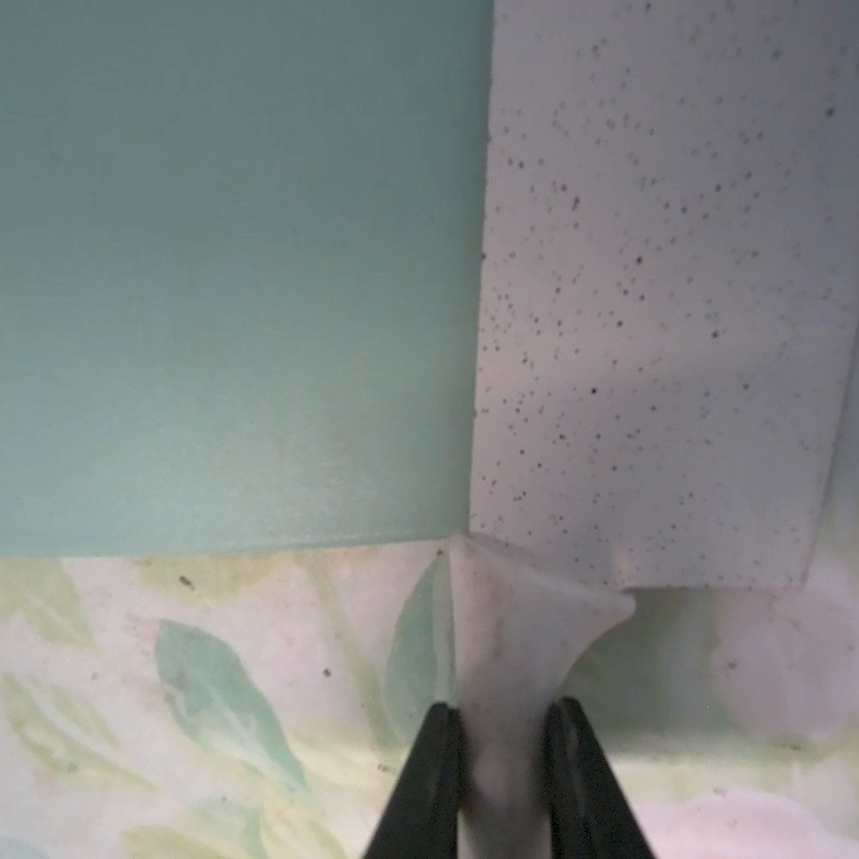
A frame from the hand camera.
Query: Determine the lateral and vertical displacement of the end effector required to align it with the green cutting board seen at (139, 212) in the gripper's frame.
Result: left 0.062 m and up 0.083 m
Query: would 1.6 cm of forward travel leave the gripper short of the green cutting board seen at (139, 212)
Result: yep
